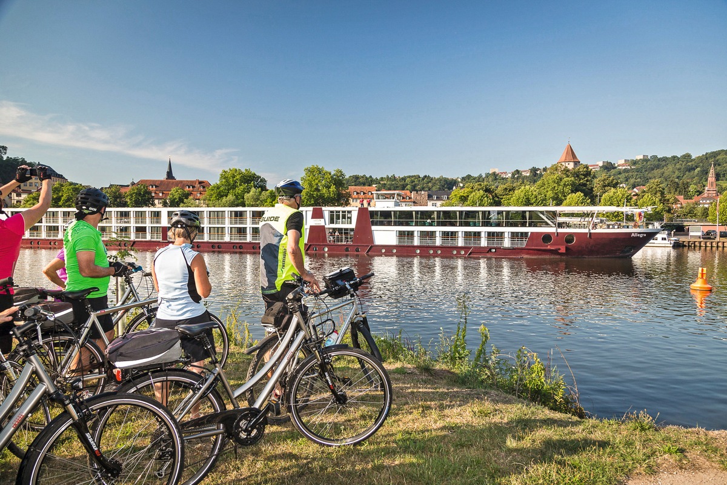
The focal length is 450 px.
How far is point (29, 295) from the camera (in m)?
4.500
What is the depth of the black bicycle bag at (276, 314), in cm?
470.7
